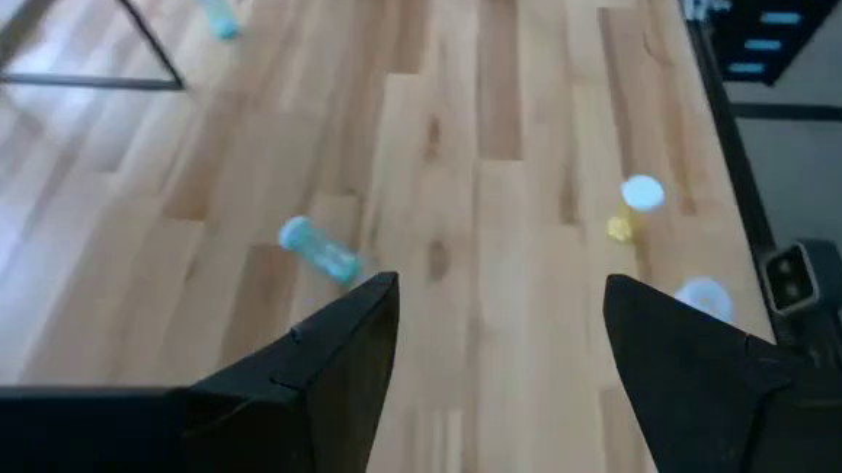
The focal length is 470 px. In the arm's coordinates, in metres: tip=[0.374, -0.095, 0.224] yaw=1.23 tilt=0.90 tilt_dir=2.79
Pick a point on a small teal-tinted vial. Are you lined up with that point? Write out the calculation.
Small teal-tinted vial: pixel (316, 252)
Going straight down, the gripper lands at: (482, 433)
Gap right in the picture ≈ -0.126 m
Gap up in the picture ≈ 0.125 m
Picture right, in the arm's axes = (cos(yaw), sin(yaw)) = (cos(1.23), sin(1.23)) = (0.334, 0.942)
Picture up, in the arm's axes = (-sin(yaw), cos(yaw)) = (-0.942, 0.334)
Move = gap right × picture right + gap up × picture up = -0.126 × (0.334, 0.942) + 0.125 × (-0.942, 0.334) = (-0.160, -0.077) m
Goal = tip + move = (0.374, -0.095) + (-0.160, -0.077) = (0.214, -0.172) m
Distance to move = √((-0.160)² + (-0.077)²) = 0.178 m
Lined up (within 0.02 m)? 0.178 ≥ 0.02, so no
